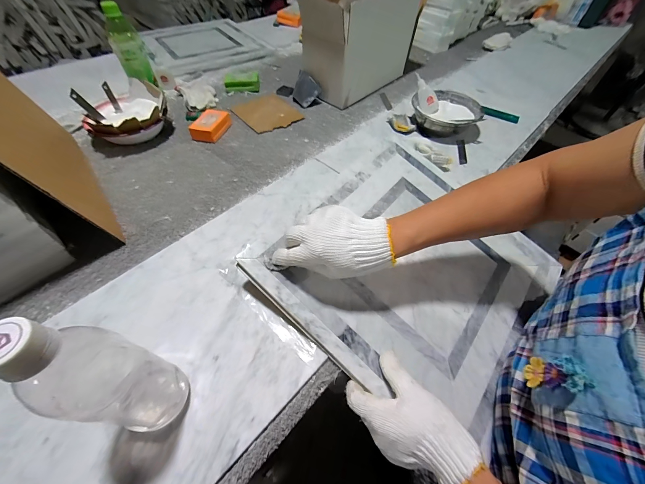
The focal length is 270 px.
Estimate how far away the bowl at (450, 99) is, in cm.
66.7
